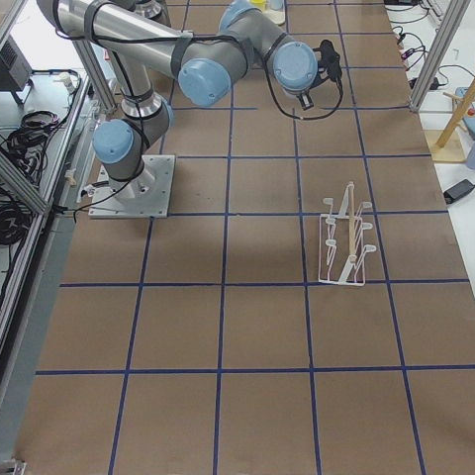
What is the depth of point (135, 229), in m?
1.155
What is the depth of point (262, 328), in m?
1.001
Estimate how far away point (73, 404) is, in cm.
90.9
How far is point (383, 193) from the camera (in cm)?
122.0
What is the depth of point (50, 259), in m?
1.998
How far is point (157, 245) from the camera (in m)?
1.125
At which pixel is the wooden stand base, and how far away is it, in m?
(447, 143), 1.397 m
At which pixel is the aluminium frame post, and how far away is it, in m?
(450, 23), 1.108 m
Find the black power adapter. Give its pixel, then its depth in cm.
(466, 186), 130.3 cm
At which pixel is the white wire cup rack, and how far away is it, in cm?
(340, 258), 108.5 cm
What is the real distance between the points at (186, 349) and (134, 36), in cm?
73.6
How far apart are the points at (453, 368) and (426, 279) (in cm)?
24.6
